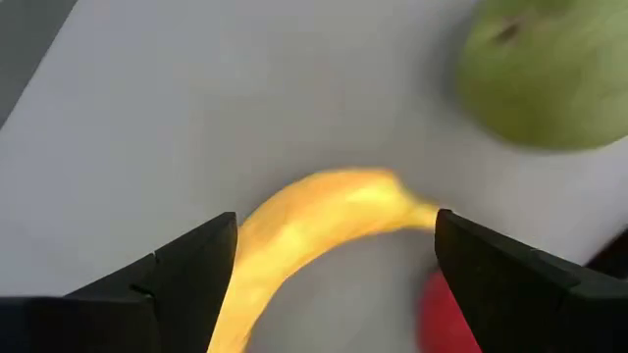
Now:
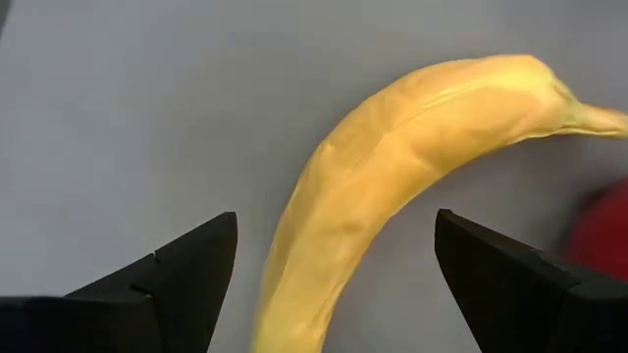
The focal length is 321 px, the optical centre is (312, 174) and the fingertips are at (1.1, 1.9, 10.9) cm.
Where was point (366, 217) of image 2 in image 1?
[271, 276]
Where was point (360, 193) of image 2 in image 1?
[269, 259]
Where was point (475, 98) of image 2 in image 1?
[350, 201]
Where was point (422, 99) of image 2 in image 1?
[317, 198]
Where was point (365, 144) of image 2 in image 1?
[277, 225]
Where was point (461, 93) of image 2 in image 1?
[342, 197]
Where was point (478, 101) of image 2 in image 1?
[352, 203]
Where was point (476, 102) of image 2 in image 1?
[350, 203]
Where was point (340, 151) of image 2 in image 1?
[261, 227]
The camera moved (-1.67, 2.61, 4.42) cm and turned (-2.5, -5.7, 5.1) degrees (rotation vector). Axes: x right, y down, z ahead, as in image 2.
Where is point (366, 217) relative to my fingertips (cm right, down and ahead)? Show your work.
Same point in image 1: (271, 276)
Lens distortion: small
Without the rotation = (271, 276) rotated by (2.5, 5.7, -5.1) degrees = (312, 262)
Shift in x = 312 − 366 = -54 px
Pixels from centre = 312 − 312 = 0 px
Depth = (focal length × move right − pixels from centre × move ahead) ÷ shift = (321 × (-1.67) − 0 × 4.42) ÷ (-54) = (-536.07 − 0) ÷ (-54) = -536.07 ÷ (-54) = 9.9 cm
Right of the camera = (x − centre x) × depth ÷ focal length = (366 − 312) × 9.9 ÷ 321 = 1.7 cm
Down from the camera = (y − centre y) × depth ÷ focal length = (217 − 174) × 9.9 ÷ 321 = 1.3 cm
Offset = (right, down, depth) − fingertips = (1.7, 1.3, 9.9) − (1.1, 1.9, 10.9) = (0.6, -0.6, -1.0) cm
Between the fingers? yes
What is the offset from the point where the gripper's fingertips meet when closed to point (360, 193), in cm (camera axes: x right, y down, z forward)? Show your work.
Same point in image 1: (269, 259)
Lens distortion: small
Without the rotation = (269, 259) rotated by (2.5, 5.7, -5.1) degrees = (308, 246)
Shift in y = 246 − 193 = 53 px
Pixels from centre = 246 − 174 = 72 px
Depth = (focal length × move down − pixels from centre × move ahead) ÷ shift = (321 × 2.61 − 72 × 4.42) ÷ 53 = (837.81 − 318.24) ÷ 53 = 519.57 ÷ 53 = 9.8 cm
Right of the camera = (x − centre x) × depth ÷ focal length = (360 − 312) × 9.8 ÷ 321 = 1.5 cm
Down from the camera = (y − centre y) × depth ÷ focal length = (193 − 174) × 9.8 ÷ 321 = 0.6 cm
Offset = (right, down, depth) − fingertips = (1.5, 0.6, 9.8) − (1.1, 1.9, 10.9) = (0.4, -1.3, -1.1) cm
Between the fingers? maybe
